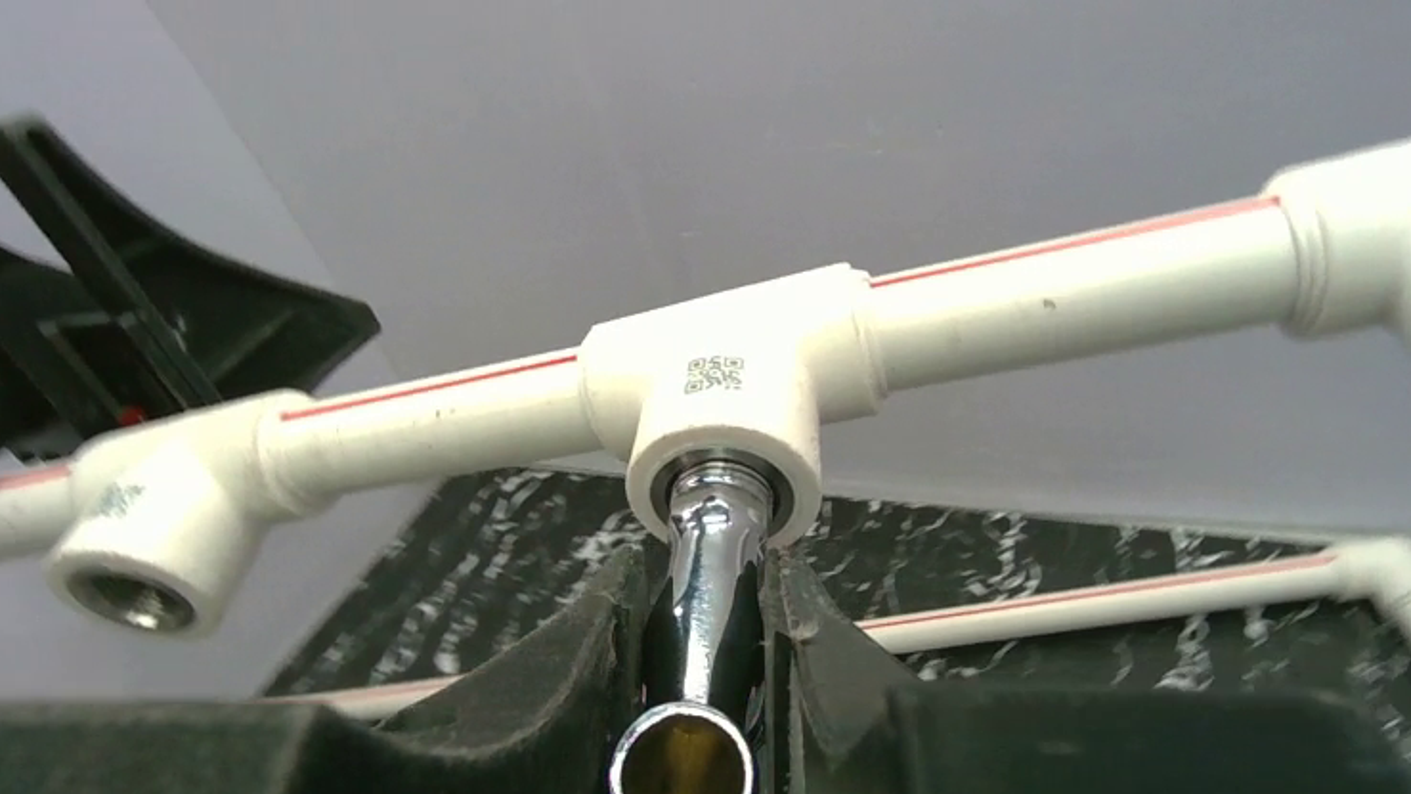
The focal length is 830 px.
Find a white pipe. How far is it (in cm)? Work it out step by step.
Pixel: (1186, 276)
Edges: (872, 331), (1295, 254)
Apparent span = √((1295 - 872)² + (331 - 254)²) = 430 px
Actual span ≈ 7.7 cm
Distance = focal length · actual span / apparent span = 830 · 7.7 / 430 = 14.9 cm
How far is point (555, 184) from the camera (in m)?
0.641
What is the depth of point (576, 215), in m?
0.651
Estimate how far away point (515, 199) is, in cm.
66.6
